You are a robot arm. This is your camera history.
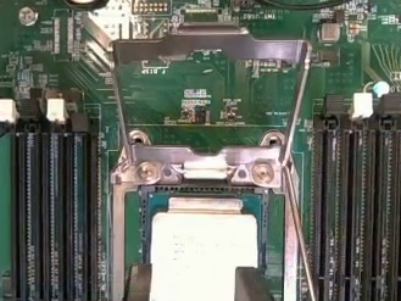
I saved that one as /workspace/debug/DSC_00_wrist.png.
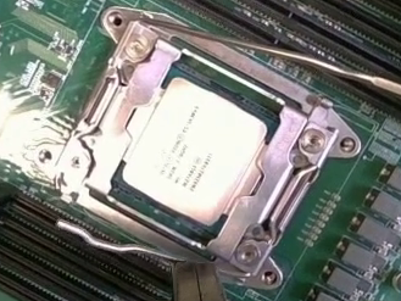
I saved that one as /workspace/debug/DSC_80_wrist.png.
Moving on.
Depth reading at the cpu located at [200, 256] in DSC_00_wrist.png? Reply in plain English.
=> Seen from the camera, the cpu located at [200, 256] in DSC_00_wrist.png lies at a depth of 192 millimetres.
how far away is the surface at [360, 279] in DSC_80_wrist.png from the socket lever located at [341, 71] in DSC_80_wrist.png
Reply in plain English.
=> distance from the socket lever located at [341, 71] in DSC_80_wrist.png to the surface at [360, 279] in DSC_80_wrist.png is roughly 74 millimetres
